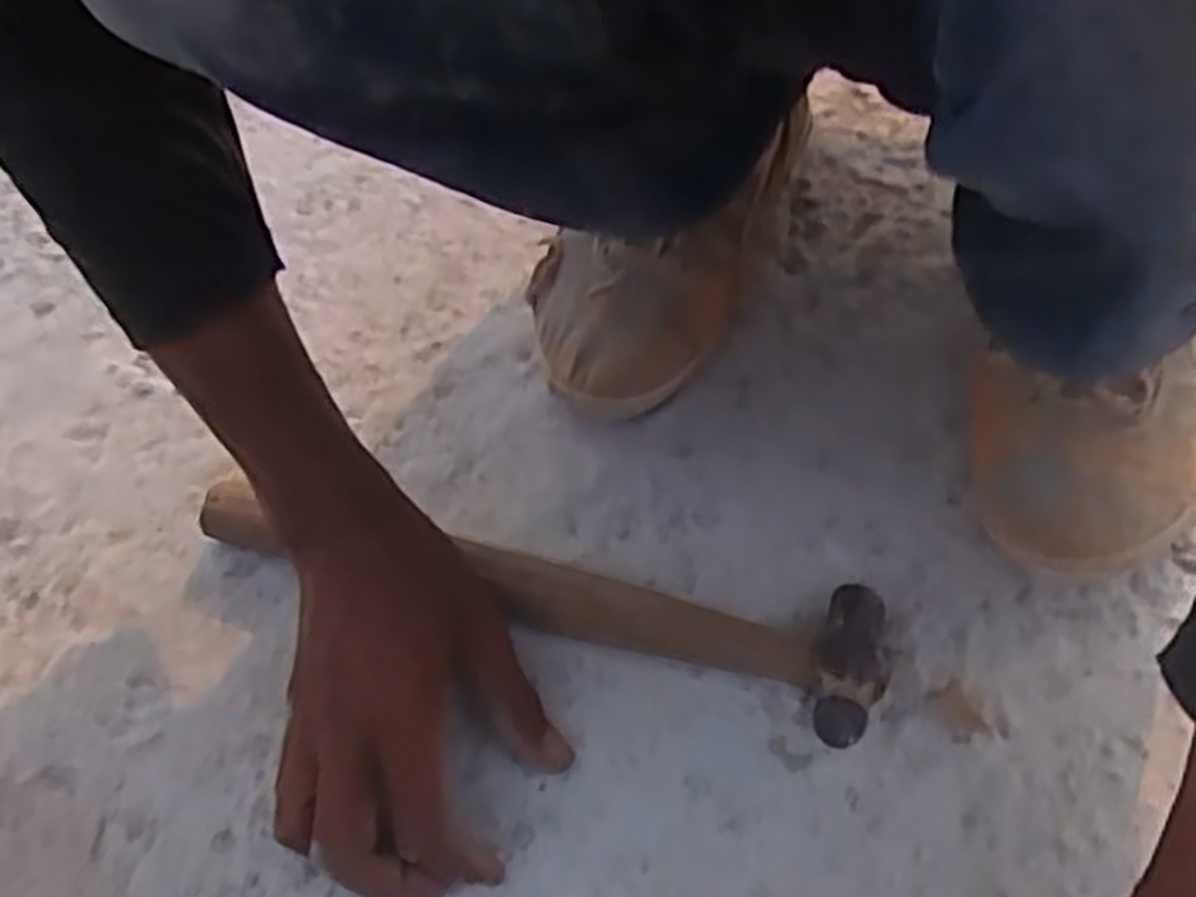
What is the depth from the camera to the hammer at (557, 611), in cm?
49.6
